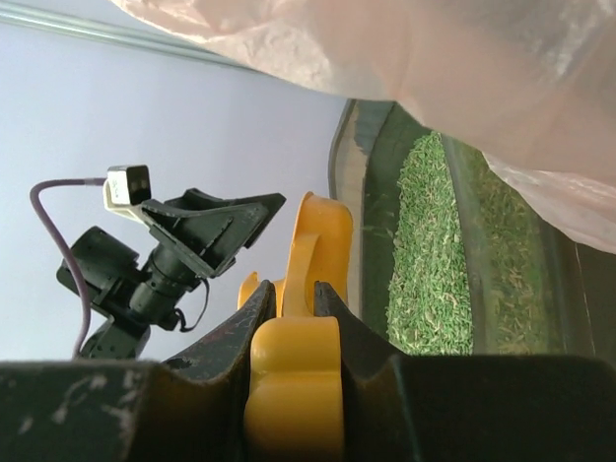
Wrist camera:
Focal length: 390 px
**Question:** Is the camera more than 300 mm away from pixel <22, 301>?
**Answer:** Yes

**Question:** Is the camera more than 2000 mm away from pixel <239, 179>?
**Answer:** No

**Question:** Is the camera more than 200 mm away from pixel <416, 210>?
**Answer:** Yes

**Question:** Is the camera more than 67 mm away from pixel <589, 297>?
**Answer:** Yes

**Question:** Is the camera more than 680 mm away from pixel <391, 245>?
**Answer:** No

**Question:** Is the camera more than 500 mm away from pixel <56, 165>?
**Answer:** Yes

**Question:** how far is pixel <22, 301> from pixel <391, 245> in real life
In millimeters, please.
**Answer:** 739 mm

